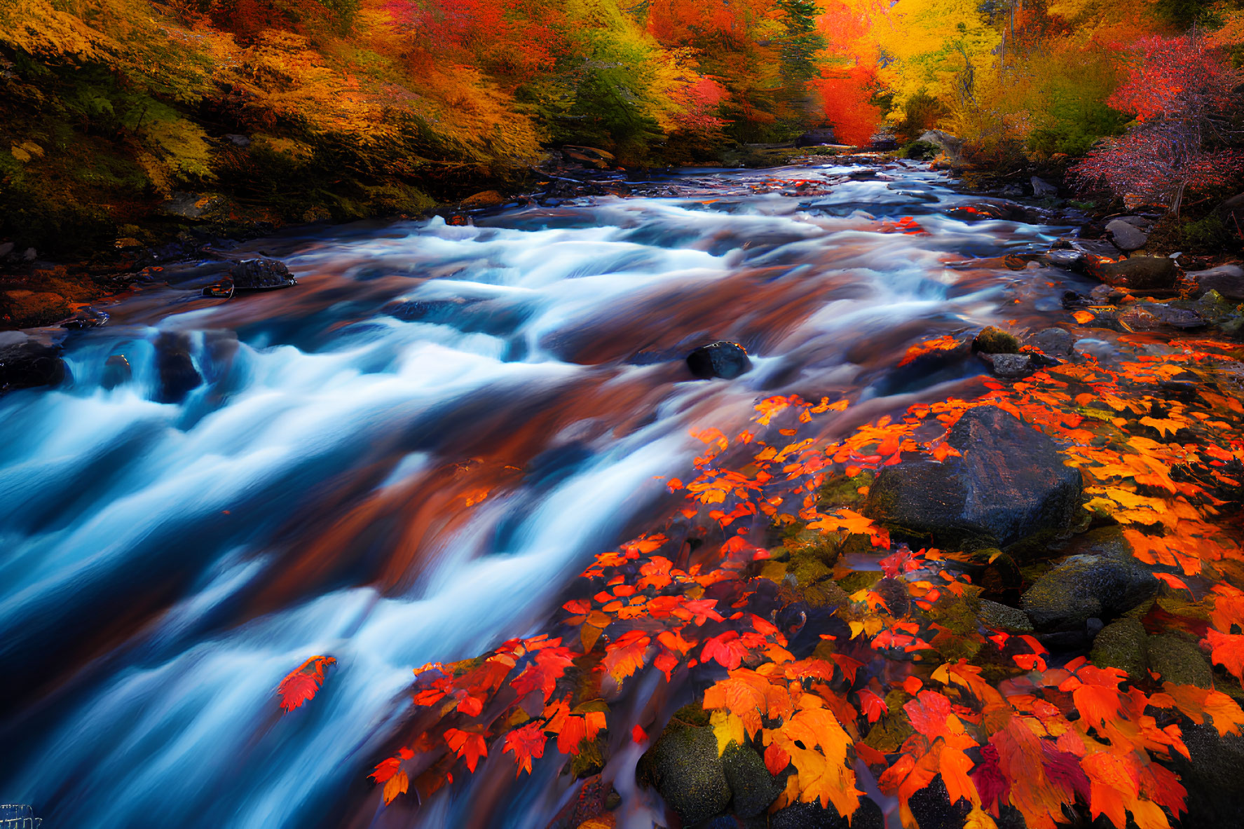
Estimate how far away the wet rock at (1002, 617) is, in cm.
265.2
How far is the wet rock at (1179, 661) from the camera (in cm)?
232.6
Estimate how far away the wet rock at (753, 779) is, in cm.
220.7
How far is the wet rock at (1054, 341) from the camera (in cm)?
510.2
